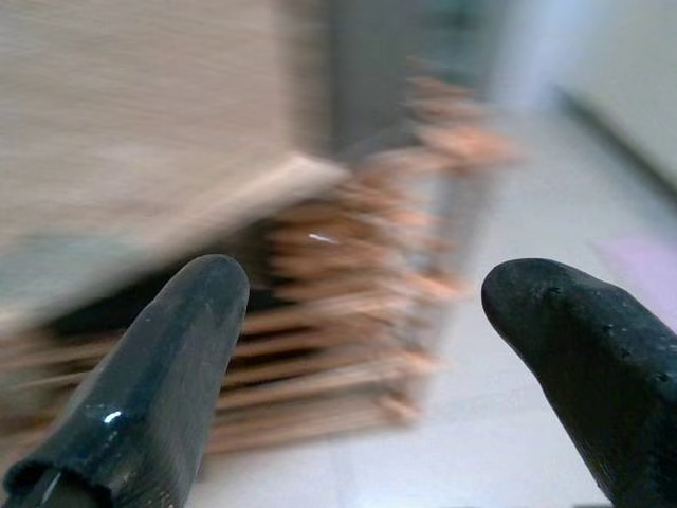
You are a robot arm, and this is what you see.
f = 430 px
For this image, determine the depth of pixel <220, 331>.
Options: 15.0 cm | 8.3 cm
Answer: 8.3 cm
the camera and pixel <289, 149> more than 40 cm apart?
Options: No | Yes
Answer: No
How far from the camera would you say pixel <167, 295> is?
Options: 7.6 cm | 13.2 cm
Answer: 7.6 cm
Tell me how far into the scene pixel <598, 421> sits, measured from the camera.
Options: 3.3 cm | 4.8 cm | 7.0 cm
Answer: 7.0 cm
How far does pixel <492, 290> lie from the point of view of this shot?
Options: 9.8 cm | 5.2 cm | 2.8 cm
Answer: 9.8 cm
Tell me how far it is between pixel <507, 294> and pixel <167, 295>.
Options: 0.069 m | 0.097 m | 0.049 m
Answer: 0.069 m
